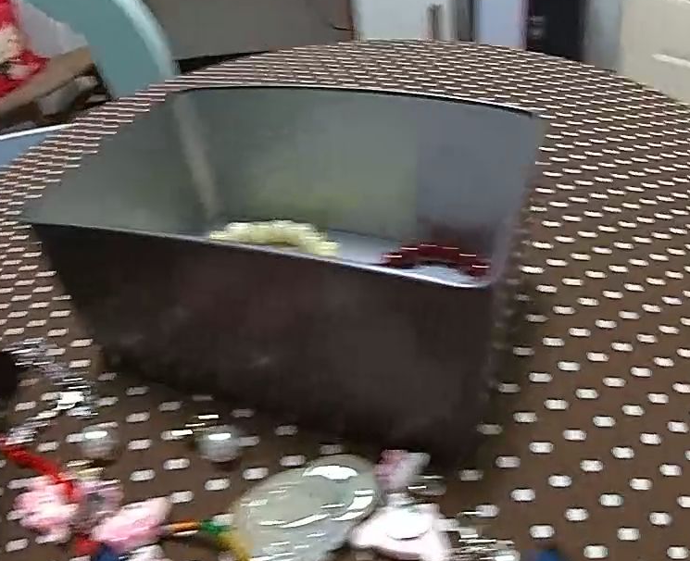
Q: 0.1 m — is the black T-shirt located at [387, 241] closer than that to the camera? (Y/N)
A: not in frame
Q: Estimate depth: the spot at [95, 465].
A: 0.162 m
